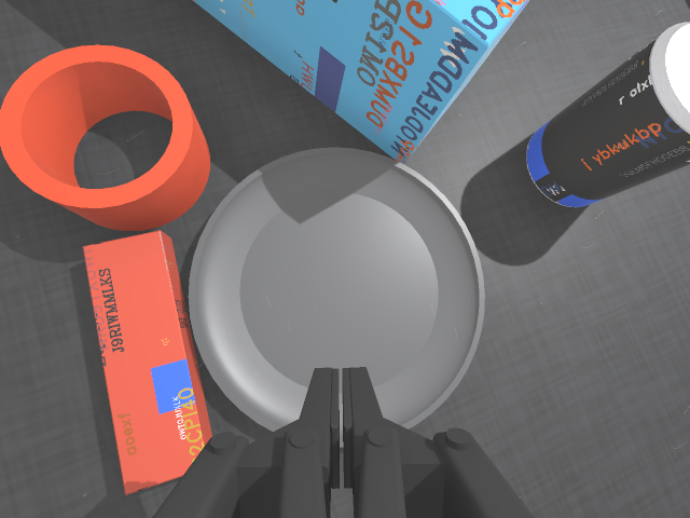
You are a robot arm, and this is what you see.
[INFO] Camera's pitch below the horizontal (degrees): 76
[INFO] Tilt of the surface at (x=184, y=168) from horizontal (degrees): 89
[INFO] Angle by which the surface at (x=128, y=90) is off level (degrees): 90
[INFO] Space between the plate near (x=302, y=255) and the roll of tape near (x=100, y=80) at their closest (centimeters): 2
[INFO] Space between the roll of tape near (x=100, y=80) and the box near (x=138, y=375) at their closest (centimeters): 1
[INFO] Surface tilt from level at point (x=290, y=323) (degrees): 0
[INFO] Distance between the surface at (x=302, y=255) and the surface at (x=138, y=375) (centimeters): 12
